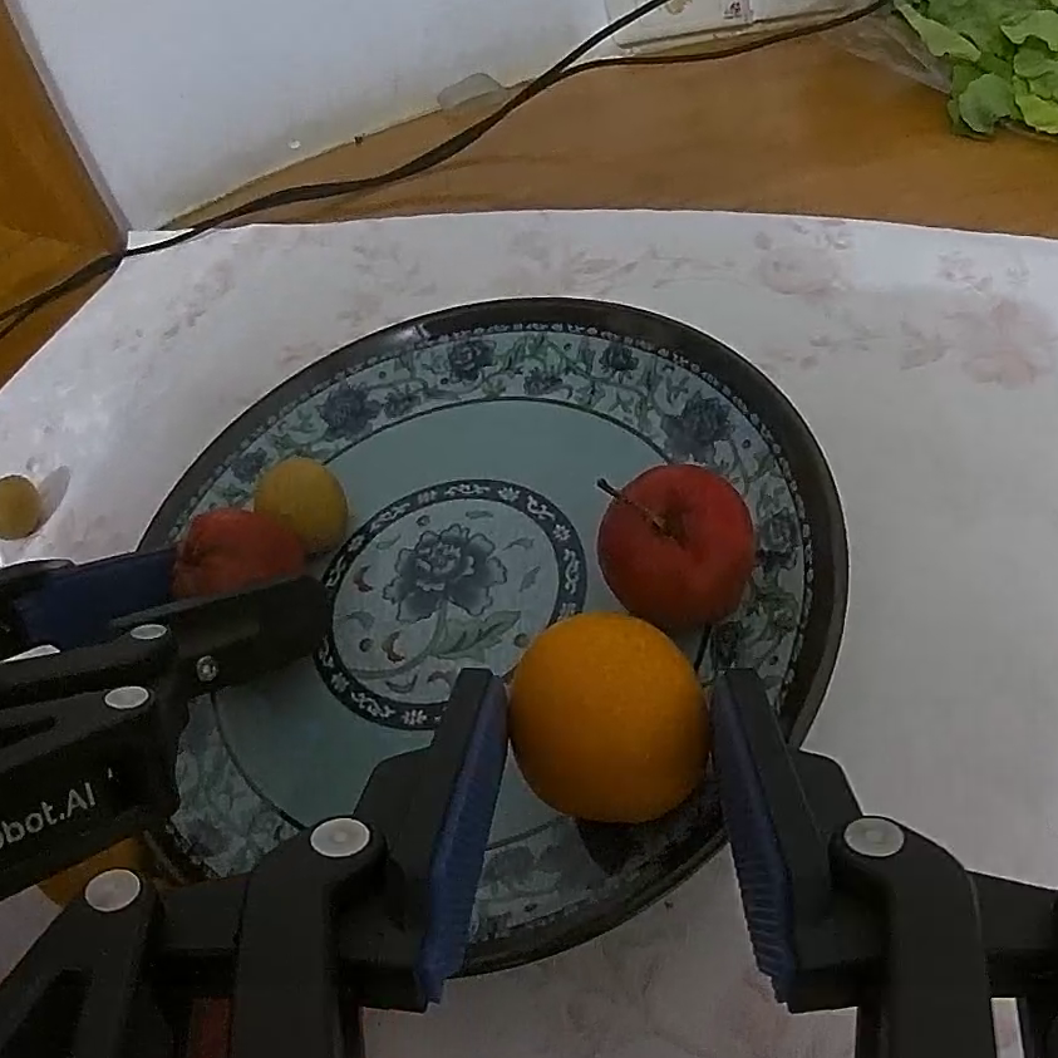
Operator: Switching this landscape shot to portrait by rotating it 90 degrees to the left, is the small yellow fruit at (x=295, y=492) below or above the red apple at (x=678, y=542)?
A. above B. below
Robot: B. below
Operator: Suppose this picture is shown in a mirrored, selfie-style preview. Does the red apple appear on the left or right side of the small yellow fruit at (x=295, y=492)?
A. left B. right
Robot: A. left
